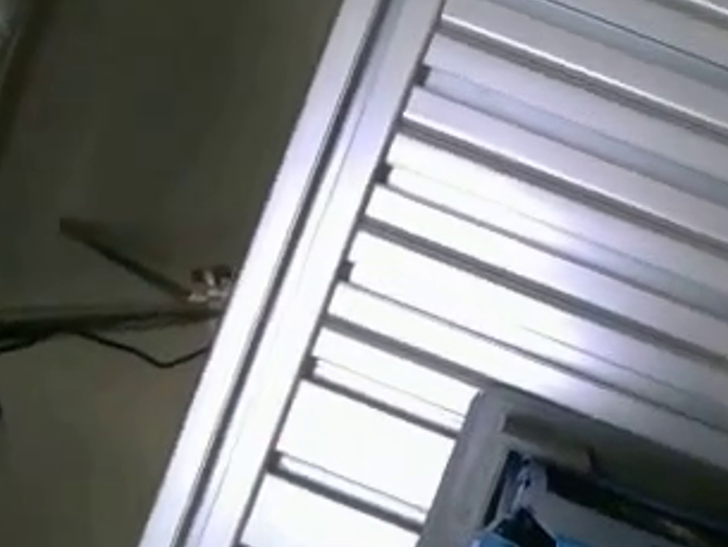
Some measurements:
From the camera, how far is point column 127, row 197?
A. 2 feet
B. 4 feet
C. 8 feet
B
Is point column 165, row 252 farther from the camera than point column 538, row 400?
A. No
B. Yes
B
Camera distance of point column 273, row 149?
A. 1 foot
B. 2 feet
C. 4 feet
C
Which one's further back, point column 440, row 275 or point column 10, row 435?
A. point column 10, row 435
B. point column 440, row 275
A
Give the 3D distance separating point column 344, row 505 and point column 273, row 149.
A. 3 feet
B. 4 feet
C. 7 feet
A
